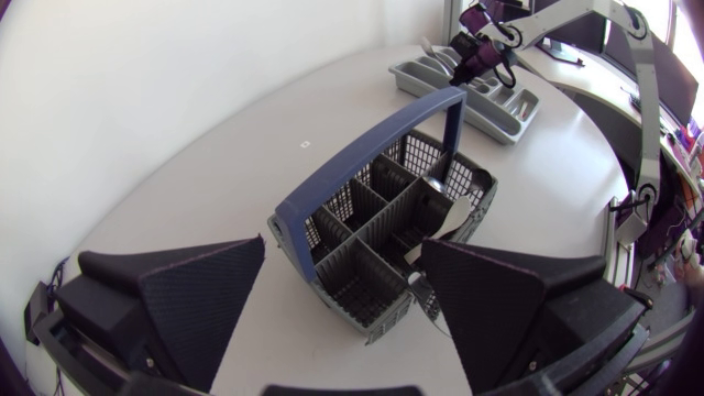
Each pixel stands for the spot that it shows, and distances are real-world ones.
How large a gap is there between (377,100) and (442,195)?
1.294 feet

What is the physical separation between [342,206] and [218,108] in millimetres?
488

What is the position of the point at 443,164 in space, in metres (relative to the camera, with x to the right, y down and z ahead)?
(0.128, -0.019, 0.294)

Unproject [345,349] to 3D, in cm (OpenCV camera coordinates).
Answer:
(0.5, 20.5, 25.2)

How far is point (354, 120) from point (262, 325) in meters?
0.436

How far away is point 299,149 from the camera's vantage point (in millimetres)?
496

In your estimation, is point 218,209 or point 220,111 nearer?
point 218,209

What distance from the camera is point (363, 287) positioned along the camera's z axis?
29.4cm

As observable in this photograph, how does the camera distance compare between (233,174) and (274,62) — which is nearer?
(233,174)

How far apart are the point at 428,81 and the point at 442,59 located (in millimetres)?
129

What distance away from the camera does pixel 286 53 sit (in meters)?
0.652

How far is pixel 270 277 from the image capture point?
0.324m

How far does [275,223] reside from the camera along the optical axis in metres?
0.246

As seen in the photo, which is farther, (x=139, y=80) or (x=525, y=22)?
(x=139, y=80)

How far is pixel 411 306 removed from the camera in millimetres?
278

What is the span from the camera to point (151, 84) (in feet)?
1.381

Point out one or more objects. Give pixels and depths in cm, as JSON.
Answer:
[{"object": "basket", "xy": [385, 226], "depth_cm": 26.4}]

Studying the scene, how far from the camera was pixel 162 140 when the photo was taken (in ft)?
1.668
